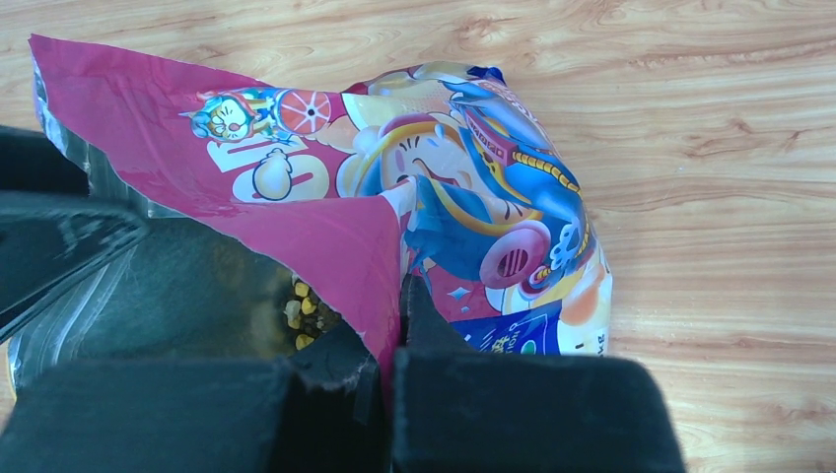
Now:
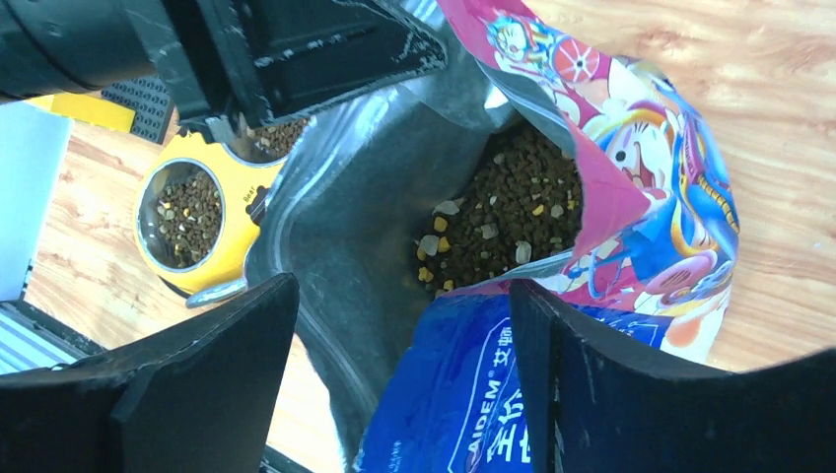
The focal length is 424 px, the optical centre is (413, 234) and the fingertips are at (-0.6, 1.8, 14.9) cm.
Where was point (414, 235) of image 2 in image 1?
[280, 305]
